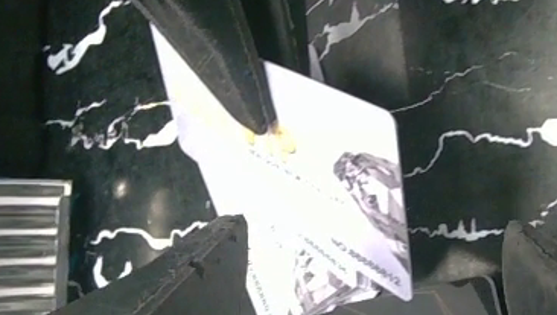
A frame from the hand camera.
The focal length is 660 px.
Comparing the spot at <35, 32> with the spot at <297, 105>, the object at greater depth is the spot at <35, 32>.
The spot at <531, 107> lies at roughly 166 mm from the camera.
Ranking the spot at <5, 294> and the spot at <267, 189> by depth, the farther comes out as the spot at <5, 294>.
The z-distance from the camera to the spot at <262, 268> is 220 mm.
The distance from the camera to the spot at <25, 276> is 306 mm.
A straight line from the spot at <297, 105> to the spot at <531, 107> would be 63 mm long.
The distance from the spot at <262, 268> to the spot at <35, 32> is 201 mm.
